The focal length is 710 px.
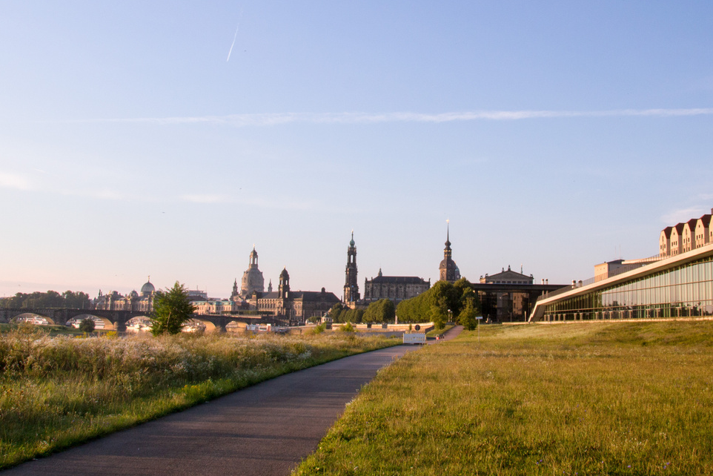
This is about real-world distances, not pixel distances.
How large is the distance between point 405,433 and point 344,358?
1194 inches

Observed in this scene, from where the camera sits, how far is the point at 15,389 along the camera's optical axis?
16390 mm

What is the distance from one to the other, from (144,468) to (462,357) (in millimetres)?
26608

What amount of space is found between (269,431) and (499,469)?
220 inches

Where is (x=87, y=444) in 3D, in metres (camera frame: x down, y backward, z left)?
(3.31, -12.28, 4.32)

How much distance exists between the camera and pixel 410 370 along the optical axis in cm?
2697

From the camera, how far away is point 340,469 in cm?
971

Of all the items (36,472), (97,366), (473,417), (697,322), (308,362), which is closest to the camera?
(36,472)

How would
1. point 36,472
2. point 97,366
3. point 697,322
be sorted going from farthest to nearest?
point 697,322 → point 97,366 → point 36,472

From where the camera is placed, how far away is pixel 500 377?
2178cm

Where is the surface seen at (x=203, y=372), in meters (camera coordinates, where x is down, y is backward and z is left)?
(4.32, -24.12, 4.91)

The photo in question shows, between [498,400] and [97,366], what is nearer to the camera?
[498,400]

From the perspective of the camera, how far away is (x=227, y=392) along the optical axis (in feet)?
67.9

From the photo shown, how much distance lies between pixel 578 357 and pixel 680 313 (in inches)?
1592

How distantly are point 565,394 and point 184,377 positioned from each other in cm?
1189

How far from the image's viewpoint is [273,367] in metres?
29.3

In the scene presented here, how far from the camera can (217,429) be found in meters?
13.9

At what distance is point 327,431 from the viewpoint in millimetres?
13568

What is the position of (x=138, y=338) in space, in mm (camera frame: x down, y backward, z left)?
(4399, -33254, 9625)

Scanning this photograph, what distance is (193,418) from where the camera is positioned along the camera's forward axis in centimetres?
1539

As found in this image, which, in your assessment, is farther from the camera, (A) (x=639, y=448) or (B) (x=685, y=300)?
(B) (x=685, y=300)

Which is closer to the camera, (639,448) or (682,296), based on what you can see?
(639,448)

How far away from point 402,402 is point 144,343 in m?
14.3
